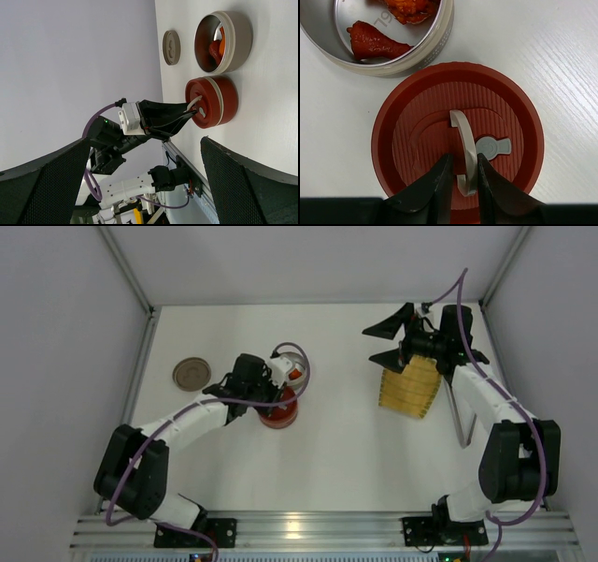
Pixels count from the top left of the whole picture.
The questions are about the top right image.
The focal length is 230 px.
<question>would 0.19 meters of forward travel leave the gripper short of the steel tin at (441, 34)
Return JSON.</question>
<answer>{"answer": false}</answer>
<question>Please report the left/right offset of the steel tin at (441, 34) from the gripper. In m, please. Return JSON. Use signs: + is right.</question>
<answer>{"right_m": -0.017}</answer>
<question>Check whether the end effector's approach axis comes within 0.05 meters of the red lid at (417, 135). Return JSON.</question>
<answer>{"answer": true}</answer>
